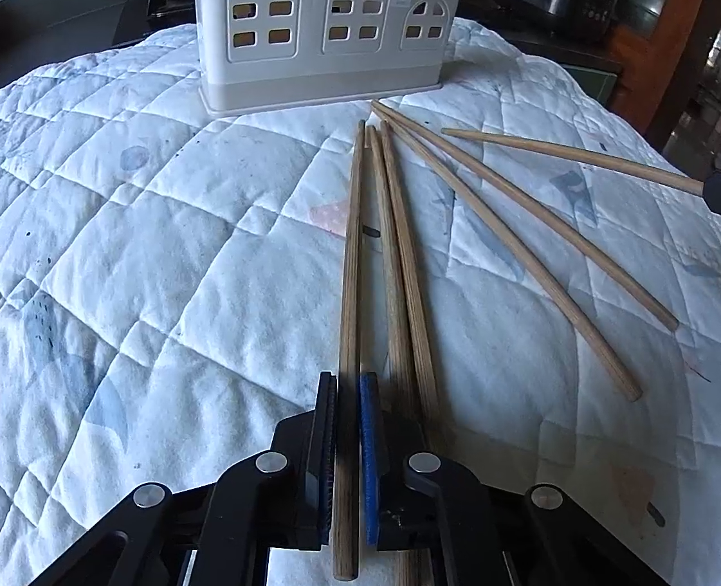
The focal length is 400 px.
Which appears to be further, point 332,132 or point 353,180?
point 332,132

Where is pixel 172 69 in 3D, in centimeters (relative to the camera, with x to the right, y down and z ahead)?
(-16.3, -19.5, 27.9)

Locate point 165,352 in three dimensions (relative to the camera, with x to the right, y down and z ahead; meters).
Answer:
(-0.071, 0.022, 0.131)

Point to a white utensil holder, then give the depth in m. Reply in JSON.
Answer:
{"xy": [320, 3], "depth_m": 0.196}

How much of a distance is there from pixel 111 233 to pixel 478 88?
315 mm

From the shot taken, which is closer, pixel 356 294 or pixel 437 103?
pixel 356 294

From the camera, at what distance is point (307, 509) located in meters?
0.069

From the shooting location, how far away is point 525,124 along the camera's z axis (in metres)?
0.282

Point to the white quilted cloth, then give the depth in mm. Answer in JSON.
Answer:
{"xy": [89, 254], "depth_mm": 153}

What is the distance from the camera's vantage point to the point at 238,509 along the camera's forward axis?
2.50 inches

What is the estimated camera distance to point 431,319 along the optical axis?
15.5cm

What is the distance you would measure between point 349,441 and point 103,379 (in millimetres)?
91

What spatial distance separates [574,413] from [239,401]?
12.6 centimetres

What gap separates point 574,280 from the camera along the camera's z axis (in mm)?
181

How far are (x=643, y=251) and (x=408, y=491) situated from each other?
228 millimetres

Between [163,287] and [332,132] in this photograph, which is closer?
[163,287]

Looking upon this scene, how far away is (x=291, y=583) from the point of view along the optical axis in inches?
3.62

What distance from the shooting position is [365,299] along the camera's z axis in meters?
0.158

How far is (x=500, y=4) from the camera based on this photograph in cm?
76.7
